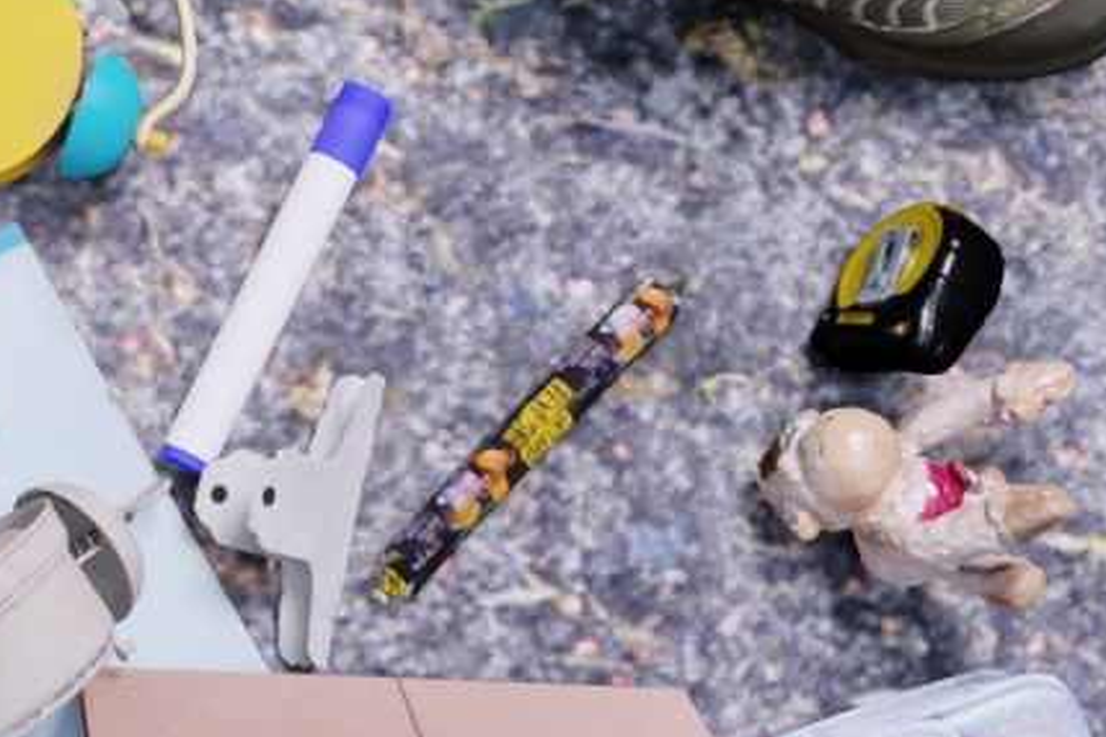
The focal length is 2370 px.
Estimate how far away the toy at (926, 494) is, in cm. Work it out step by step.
Endpoints: (760, 492), (1070, 494)
True span: about 10.6 cm
Span in pixels = sqrt((1070 - 760)^2 + (494 - 492)^2) = 310 px
Depth = focal length * true span / span in pixels = 2370 * 10.6 / 310 = 81.0 cm
